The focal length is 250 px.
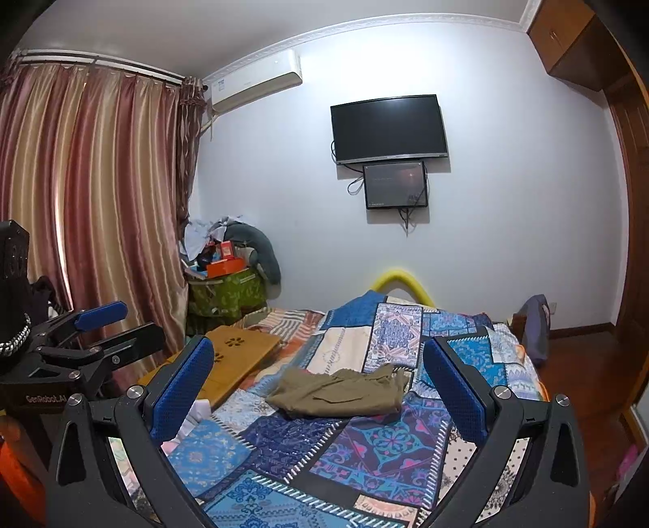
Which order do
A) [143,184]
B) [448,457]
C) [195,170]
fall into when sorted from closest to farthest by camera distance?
[448,457] → [143,184] → [195,170]

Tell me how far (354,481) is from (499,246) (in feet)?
5.360

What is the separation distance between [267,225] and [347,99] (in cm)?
114.6

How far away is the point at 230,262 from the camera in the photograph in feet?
5.414

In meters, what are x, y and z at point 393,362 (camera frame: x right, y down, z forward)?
(0.218, 0.262, 0.659)

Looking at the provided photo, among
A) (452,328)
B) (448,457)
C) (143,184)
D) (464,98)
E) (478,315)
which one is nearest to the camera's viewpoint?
(448,457)

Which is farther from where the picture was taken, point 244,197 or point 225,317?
point 244,197

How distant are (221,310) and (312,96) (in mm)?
1729

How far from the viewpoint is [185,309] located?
5.501 ft

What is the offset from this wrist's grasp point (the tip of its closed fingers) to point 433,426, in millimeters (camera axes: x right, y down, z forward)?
(222, 264, 246)

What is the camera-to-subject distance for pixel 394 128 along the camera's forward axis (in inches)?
53.55

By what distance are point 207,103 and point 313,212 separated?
63.71 inches

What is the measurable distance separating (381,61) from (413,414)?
202.4cm

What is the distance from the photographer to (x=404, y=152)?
137.9 centimetres

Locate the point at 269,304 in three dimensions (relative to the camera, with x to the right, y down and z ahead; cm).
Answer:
(-40.0, 28.9, 208.5)

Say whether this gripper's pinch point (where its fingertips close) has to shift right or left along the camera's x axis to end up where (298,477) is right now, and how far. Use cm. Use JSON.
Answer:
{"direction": "left", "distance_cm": 2.8}

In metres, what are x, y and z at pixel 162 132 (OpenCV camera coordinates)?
(-1.318, -1.180, 1.608)

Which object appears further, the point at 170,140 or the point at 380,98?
the point at 170,140

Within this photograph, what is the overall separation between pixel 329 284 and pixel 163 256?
4.151 ft

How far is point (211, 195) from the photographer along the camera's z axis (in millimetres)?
2089

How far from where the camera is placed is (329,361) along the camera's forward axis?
0.749 m

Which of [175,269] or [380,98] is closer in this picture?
[380,98]

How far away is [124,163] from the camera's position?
1303 mm

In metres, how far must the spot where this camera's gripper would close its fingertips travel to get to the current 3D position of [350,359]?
0.667

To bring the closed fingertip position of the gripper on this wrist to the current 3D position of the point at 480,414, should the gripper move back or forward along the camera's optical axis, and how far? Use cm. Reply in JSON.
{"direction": "back", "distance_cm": 7.3}

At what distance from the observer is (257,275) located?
191.2cm

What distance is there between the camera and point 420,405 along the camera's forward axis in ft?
1.433
